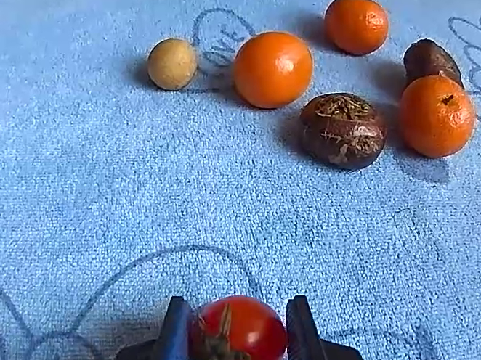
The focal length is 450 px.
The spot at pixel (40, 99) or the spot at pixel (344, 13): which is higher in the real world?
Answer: spot at pixel (344, 13)
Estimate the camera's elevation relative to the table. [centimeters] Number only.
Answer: 13.6
